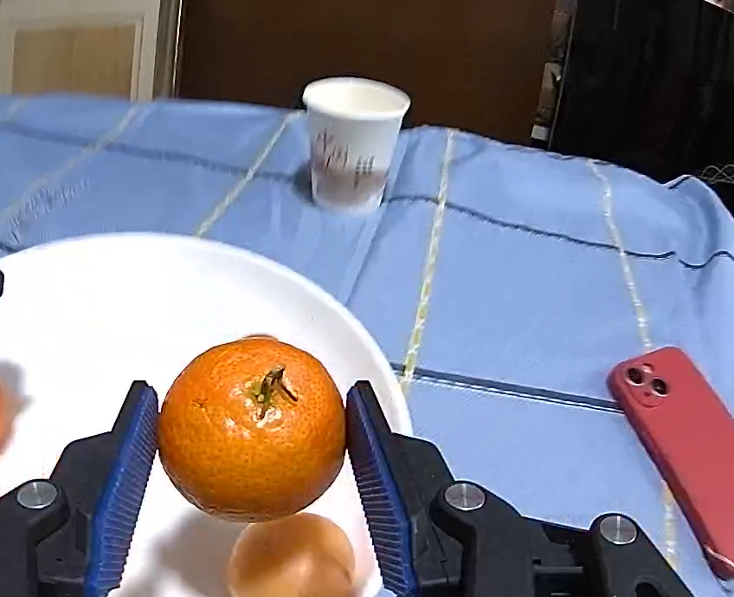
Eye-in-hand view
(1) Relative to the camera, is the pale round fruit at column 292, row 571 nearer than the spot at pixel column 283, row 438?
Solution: no
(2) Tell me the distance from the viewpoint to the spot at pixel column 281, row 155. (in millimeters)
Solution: around 443 mm
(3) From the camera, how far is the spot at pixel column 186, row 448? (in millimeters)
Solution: around 107 mm
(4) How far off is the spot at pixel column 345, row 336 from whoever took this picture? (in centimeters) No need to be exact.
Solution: around 25 cm
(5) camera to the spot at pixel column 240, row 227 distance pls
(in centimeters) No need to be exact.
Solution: around 36 cm
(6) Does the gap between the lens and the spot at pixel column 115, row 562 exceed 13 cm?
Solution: no
